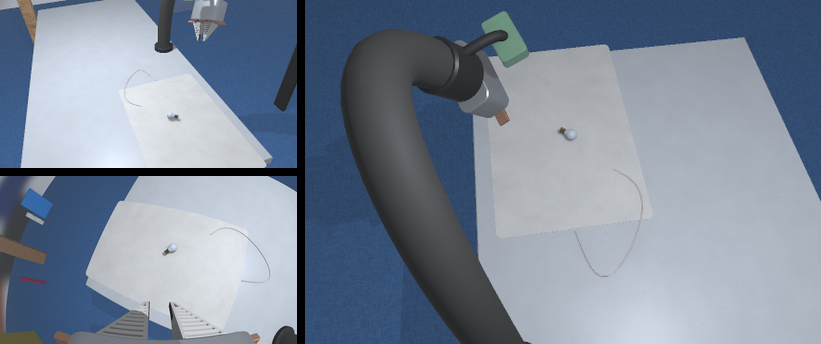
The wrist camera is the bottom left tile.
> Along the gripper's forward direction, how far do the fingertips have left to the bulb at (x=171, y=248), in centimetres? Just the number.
24.3
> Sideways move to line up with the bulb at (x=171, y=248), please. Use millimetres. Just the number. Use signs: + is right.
+45
